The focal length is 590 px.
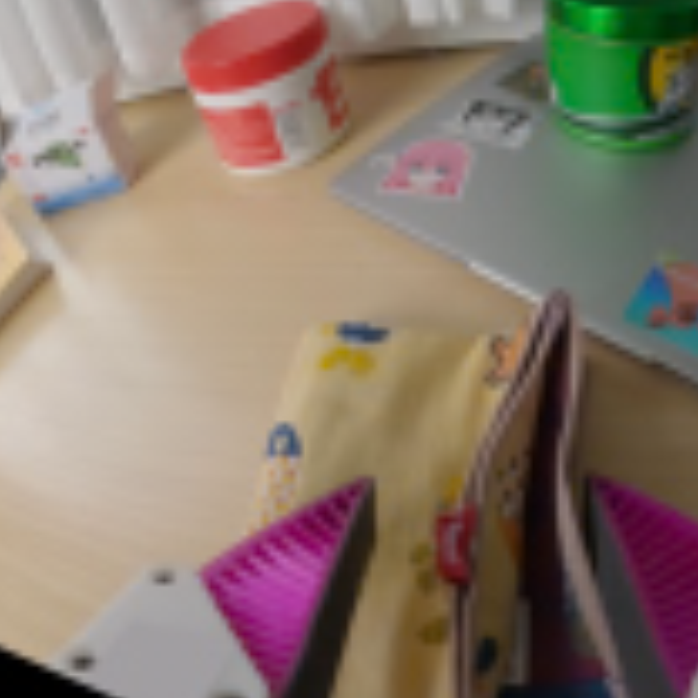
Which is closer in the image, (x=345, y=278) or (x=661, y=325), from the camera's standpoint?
(x=661, y=325)

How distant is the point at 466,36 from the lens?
1.274 ft

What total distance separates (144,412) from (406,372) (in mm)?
143

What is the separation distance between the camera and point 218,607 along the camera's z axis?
0.327ft

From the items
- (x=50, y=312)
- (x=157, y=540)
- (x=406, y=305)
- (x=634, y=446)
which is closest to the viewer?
(x=634, y=446)

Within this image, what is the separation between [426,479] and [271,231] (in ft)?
0.63

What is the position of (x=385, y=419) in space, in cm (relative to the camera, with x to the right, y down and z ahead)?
(1.3, 2.6, 21.5)

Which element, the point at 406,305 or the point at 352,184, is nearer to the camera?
the point at 406,305

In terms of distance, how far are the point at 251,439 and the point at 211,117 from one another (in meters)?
0.20

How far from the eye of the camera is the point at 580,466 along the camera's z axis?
21.0 cm

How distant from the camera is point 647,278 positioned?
0.754ft

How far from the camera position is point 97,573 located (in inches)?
9.43

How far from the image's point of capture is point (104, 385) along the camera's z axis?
0.998 ft

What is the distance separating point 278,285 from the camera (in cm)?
31.1

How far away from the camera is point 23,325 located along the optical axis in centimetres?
35.7

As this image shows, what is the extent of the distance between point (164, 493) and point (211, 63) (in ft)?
0.77

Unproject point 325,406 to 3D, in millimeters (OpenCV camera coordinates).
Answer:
(-9, 22, 225)

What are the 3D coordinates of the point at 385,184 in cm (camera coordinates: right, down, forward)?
(1.9, -8.9, 31.0)

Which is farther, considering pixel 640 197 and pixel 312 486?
pixel 640 197

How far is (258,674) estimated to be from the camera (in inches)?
3.19

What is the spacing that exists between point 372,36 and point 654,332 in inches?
10.40

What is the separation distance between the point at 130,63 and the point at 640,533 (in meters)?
0.44

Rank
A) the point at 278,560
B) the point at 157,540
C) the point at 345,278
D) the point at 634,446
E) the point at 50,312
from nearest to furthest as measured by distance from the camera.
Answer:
the point at 278,560 → the point at 634,446 → the point at 157,540 → the point at 345,278 → the point at 50,312
